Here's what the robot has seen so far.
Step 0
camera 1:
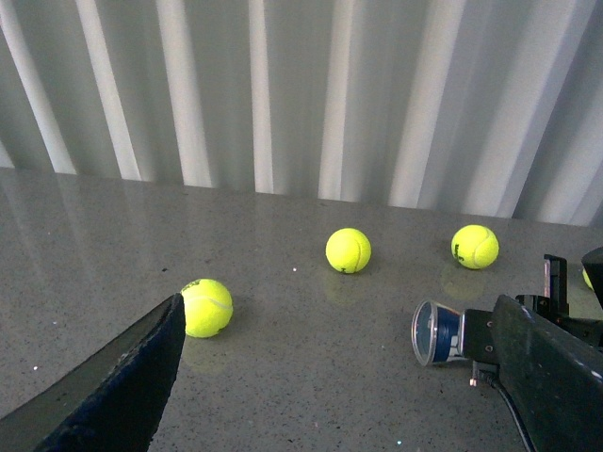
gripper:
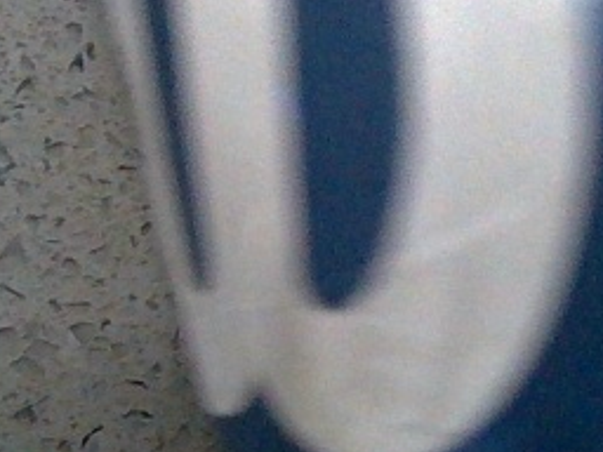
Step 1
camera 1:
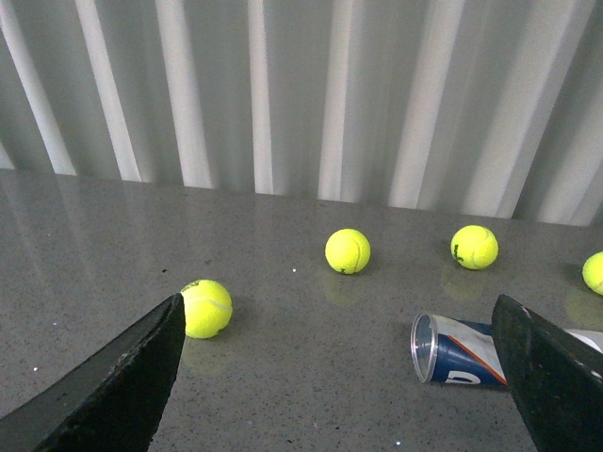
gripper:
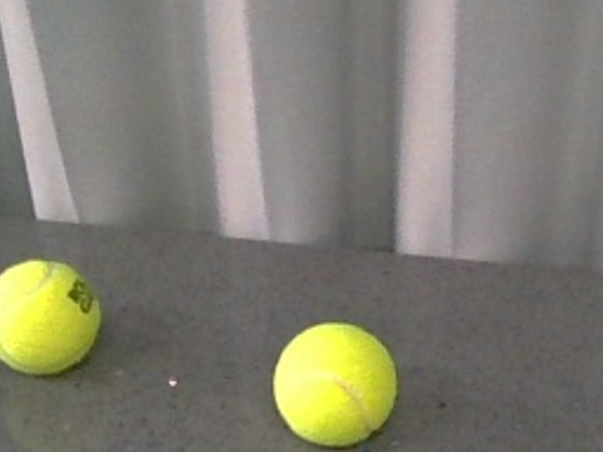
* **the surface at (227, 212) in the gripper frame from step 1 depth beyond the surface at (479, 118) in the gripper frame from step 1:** 10.1 centimeters
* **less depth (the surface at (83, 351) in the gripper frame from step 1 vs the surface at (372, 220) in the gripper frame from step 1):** The surface at (83, 351) in the gripper frame from step 1
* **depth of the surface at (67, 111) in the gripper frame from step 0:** 10.0 centimeters
